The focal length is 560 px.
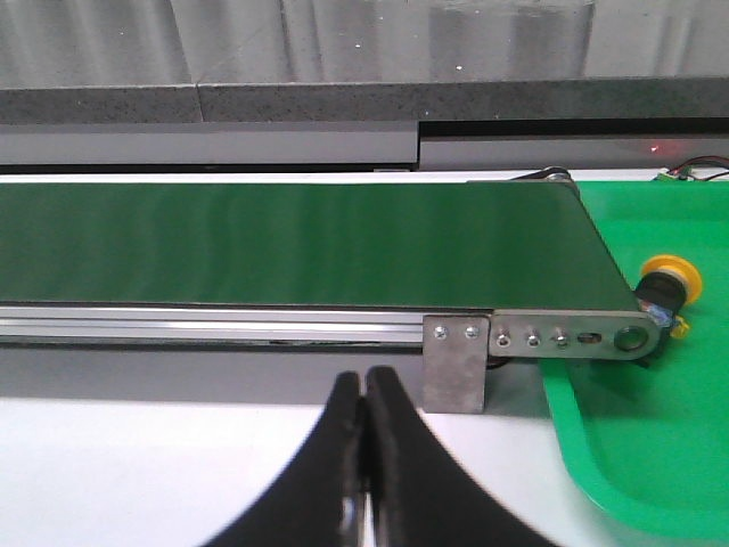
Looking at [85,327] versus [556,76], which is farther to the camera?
[556,76]

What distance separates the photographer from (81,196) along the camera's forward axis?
41.5 centimetres

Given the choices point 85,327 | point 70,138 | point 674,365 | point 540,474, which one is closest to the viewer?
point 540,474

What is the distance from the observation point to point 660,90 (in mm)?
536

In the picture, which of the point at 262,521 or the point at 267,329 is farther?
the point at 267,329

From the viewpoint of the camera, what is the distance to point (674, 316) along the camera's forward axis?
34.5cm

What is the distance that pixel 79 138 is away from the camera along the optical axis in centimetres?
61.0

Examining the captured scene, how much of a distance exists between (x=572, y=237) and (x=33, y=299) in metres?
0.313

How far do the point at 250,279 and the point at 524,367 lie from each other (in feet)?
0.581

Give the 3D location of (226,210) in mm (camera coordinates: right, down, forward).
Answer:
(-94, -35, 392)

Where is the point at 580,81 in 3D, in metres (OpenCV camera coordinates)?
(0.209, -0.170, 0.538)

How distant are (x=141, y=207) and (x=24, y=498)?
19.3cm

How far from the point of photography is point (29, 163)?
2.079 feet

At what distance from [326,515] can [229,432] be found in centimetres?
26.9

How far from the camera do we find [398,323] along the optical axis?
29.5 cm

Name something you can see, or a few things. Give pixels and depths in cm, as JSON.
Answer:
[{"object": "belt", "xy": [296, 245], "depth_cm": 34.9}, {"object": "button", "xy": [664, 285], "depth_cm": 36.0}, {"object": "green tray", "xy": [639, 456], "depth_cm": 28.9}]

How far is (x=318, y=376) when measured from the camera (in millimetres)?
353

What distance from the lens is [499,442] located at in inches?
12.00
